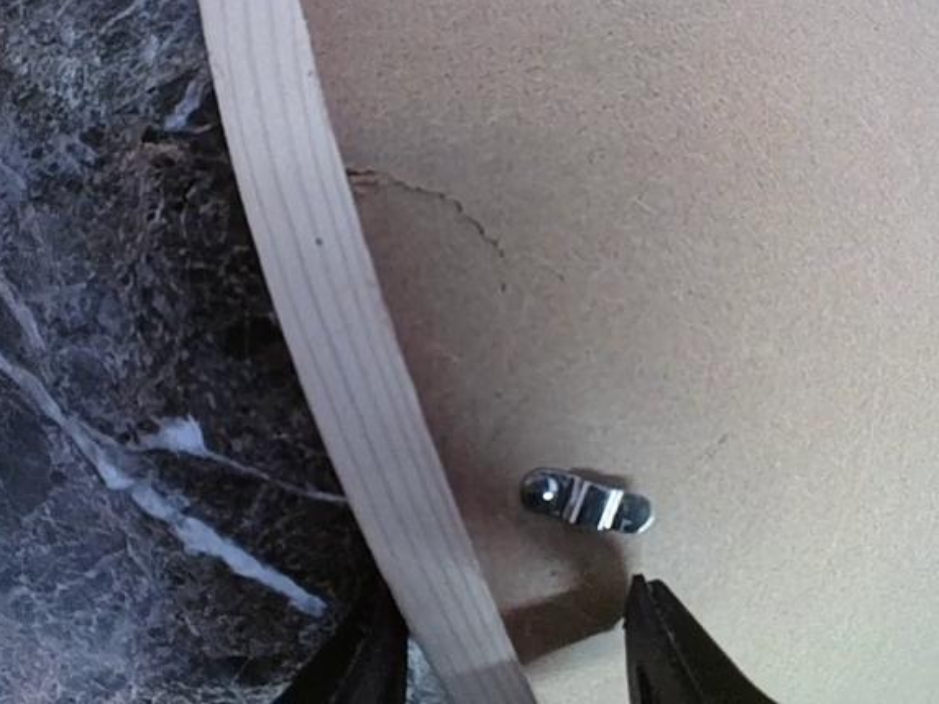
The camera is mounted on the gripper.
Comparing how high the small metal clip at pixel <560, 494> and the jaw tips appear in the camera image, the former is higher.
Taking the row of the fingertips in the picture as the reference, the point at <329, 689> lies below it.
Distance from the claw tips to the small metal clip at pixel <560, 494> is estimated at 24 mm.
